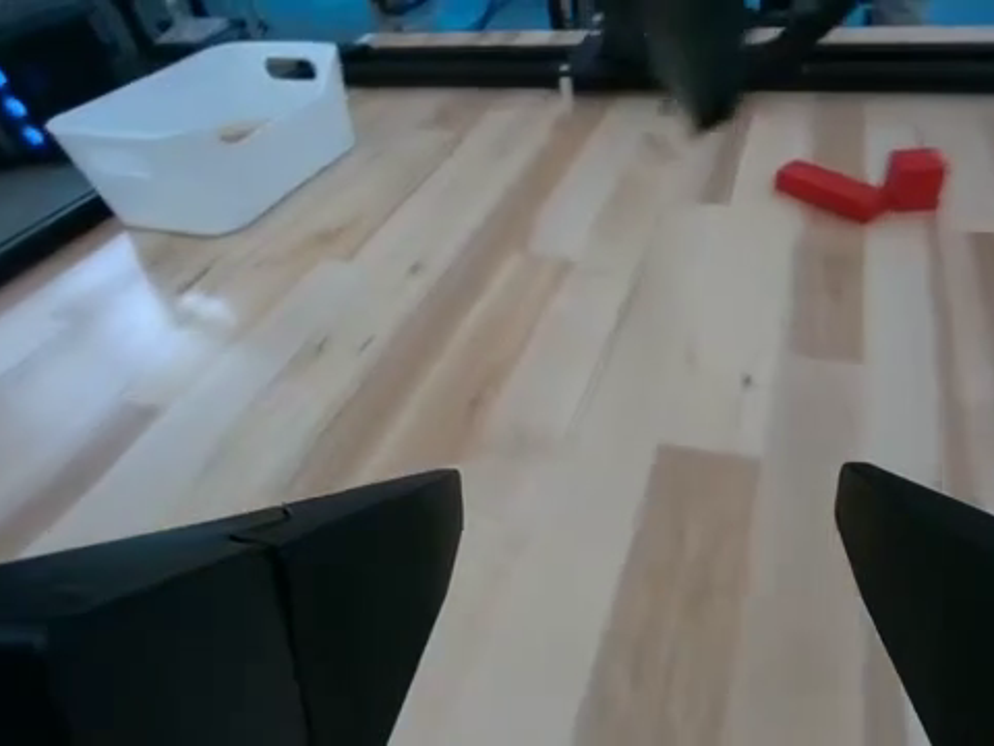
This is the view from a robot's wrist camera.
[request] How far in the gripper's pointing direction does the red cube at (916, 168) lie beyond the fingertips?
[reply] 350 millimeters
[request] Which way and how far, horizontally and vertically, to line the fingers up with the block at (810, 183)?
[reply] 141 millimeters to the right, then 26 millimeters up
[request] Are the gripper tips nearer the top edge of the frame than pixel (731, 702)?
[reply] yes
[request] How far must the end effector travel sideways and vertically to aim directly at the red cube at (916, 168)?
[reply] 200 millimeters to the right, then 37 millimeters up
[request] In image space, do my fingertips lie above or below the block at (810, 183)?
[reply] below
